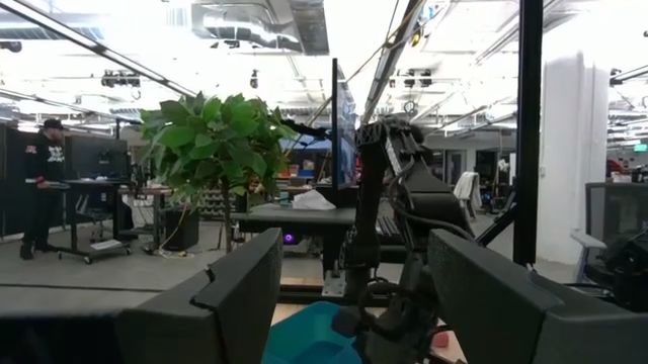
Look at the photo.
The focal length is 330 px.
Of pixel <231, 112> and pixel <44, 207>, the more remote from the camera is pixel <44, 207>.
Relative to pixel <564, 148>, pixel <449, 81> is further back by 1.44 metres.
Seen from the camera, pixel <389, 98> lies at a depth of 5.20 metres.
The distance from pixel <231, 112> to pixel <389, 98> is 5.03 metres.
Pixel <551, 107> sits 3.59 metres from the camera.
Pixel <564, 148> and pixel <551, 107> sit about 0.48 metres from each other.
